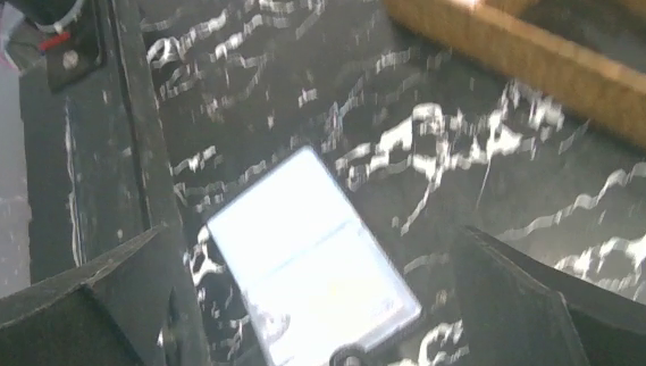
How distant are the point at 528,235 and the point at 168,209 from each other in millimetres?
271

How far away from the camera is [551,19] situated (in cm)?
32.9

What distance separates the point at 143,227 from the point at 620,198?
0.343 m

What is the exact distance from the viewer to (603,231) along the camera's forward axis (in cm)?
28.1

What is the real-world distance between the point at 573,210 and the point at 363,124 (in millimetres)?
150

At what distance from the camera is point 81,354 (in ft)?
0.315

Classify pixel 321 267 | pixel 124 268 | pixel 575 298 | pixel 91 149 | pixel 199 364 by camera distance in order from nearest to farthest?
pixel 575 298
pixel 124 268
pixel 321 267
pixel 199 364
pixel 91 149

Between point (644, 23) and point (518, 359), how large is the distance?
0.967 ft

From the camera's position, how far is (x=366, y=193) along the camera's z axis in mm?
341

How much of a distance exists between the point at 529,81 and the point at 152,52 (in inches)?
13.51

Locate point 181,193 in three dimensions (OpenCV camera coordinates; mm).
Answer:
(-116, 9, 401)

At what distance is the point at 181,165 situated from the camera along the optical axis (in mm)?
411

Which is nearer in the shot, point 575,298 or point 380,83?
point 575,298

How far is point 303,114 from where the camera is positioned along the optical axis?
1.256 feet

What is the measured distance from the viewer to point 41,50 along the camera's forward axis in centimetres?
53.0

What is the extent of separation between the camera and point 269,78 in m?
0.408

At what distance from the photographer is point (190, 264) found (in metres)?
0.374

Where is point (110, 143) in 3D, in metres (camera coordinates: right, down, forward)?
(-0.197, -0.036, 0.453)

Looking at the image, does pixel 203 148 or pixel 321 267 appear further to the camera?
pixel 203 148

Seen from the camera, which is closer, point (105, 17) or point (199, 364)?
point (199, 364)

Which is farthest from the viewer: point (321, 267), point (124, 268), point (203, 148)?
point (203, 148)

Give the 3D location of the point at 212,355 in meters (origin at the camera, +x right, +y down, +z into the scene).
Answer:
(-0.077, 0.119, 0.343)

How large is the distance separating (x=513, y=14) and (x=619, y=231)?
0.505 ft
